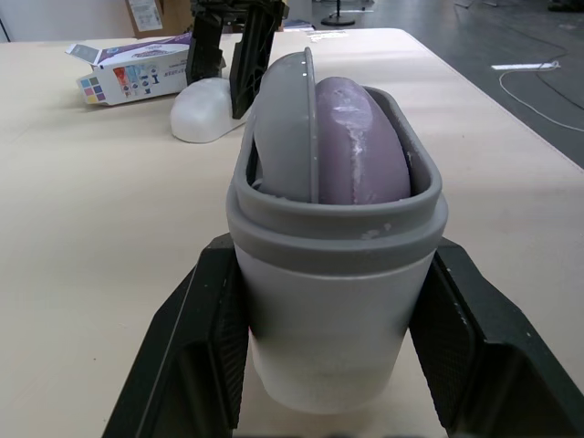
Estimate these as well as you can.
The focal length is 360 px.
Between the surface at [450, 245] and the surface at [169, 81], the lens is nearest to the surface at [450, 245].
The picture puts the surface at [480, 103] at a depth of 30.3 cm.
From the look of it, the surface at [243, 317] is 7.7 cm from the camera.
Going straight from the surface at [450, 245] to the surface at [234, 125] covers 21.9 cm.
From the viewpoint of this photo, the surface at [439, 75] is 36.2 cm away.
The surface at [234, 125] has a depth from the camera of 26.8 cm.
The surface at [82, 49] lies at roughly 31.0 cm from the camera.
